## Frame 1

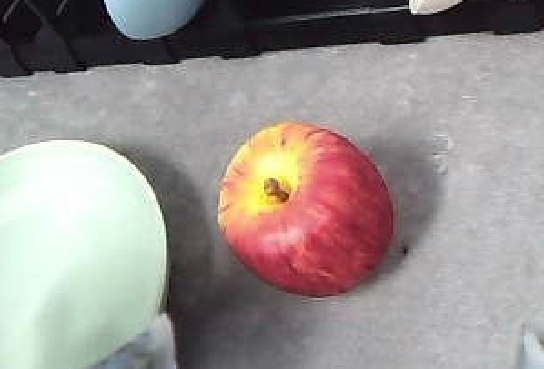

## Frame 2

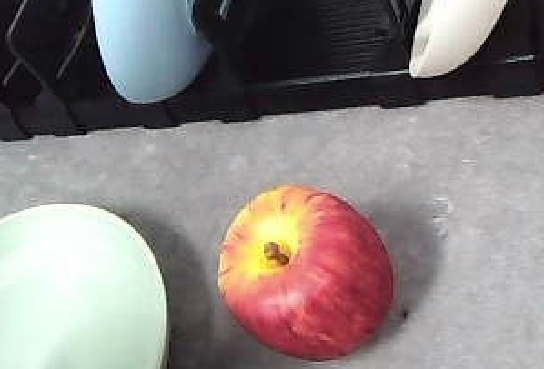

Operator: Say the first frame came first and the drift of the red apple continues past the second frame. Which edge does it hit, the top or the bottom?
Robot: The bottom
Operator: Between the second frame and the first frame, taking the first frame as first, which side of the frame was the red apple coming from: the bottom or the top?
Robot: The top
